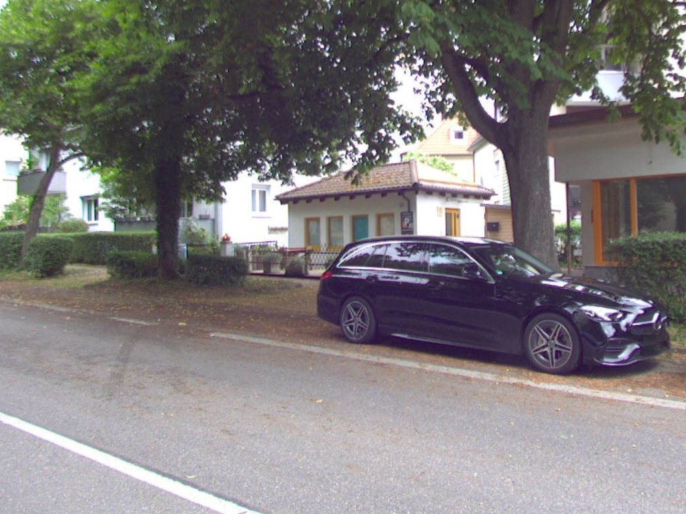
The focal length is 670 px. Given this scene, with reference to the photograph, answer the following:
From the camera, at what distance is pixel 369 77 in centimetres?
1188

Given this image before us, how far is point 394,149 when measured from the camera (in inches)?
687

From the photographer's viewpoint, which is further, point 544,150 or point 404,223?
point 404,223

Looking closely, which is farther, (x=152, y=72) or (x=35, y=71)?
(x=35, y=71)

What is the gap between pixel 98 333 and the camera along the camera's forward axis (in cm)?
1009

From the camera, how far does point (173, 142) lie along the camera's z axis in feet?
51.2

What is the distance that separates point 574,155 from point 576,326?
9.48 metres

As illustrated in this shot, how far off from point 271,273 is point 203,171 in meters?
5.43

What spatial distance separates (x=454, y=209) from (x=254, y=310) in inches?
441

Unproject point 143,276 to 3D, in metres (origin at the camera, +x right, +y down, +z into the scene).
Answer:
(-5.35, 0.49, 18.52)

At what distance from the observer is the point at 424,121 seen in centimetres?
1617

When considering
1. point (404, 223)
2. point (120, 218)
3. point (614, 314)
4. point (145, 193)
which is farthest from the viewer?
point (120, 218)

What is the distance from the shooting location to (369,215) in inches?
893

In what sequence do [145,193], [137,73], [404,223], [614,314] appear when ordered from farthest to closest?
[404,223]
[145,193]
[137,73]
[614,314]

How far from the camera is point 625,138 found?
1429 cm

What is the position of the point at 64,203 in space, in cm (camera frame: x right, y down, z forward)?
(-1504, -287, 3731)

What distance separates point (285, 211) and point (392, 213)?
9552 millimetres

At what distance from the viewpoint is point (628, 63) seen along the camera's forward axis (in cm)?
1025

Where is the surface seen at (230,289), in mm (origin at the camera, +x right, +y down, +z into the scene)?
(-2621, 715, 16047)

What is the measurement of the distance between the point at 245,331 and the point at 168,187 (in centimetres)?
819

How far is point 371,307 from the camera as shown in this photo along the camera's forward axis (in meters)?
8.76

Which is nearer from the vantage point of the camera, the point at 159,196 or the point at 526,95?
the point at 526,95

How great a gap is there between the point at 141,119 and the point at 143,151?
2.92 feet
